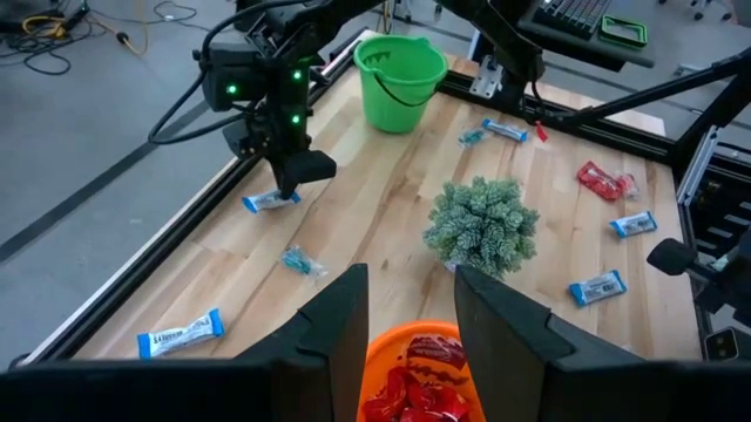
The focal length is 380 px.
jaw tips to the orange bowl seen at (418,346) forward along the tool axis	208 mm
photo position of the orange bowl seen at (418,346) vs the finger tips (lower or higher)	Lower
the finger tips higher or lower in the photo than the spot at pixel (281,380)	Higher
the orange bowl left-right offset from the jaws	Right 28 mm
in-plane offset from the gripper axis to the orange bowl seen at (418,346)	Right 28 mm, down 193 mm
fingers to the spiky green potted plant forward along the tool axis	326 mm
